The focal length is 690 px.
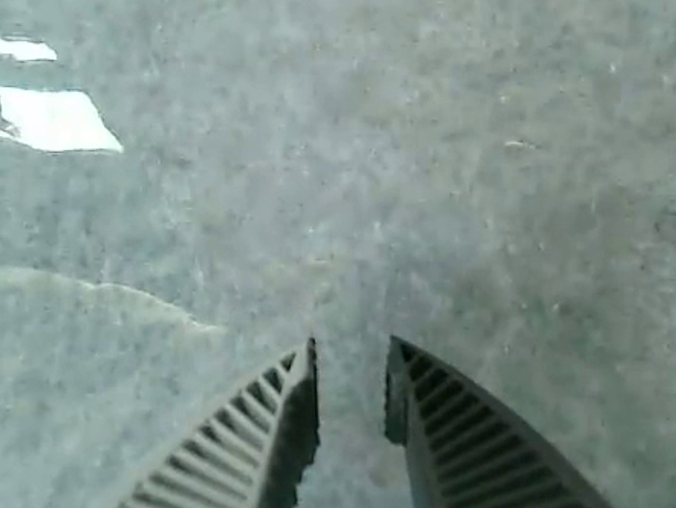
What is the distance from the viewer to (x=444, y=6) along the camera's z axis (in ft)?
0.605

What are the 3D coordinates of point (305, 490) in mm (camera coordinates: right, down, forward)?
(-7, 52, 155)

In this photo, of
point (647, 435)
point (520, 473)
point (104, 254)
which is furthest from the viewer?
point (104, 254)

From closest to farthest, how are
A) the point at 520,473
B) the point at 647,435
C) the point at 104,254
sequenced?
the point at 520,473, the point at 647,435, the point at 104,254

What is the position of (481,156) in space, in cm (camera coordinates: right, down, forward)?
(3.6, -2.4, 17.2)

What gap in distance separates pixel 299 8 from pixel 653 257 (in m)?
0.112

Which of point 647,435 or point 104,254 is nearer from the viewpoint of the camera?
point 647,435

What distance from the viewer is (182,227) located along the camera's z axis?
17.3cm

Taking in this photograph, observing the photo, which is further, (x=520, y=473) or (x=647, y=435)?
(x=647, y=435)

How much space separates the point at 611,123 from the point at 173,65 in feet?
0.376

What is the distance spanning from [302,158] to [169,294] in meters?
0.047

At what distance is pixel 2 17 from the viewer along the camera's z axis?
192 millimetres

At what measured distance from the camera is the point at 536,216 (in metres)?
0.167

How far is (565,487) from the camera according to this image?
0.288 ft

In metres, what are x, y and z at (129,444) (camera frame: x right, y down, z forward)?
(-0.047, 0.043, 0.160)

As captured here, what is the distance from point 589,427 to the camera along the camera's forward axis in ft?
0.504

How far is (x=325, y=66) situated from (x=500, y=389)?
0.307 feet

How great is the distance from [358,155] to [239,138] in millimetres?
31

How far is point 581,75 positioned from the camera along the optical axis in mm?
176

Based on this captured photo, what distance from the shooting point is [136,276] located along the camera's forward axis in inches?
6.70

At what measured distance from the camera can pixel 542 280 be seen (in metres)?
0.163

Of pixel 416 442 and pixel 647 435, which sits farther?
pixel 647 435

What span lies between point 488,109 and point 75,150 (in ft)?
0.348
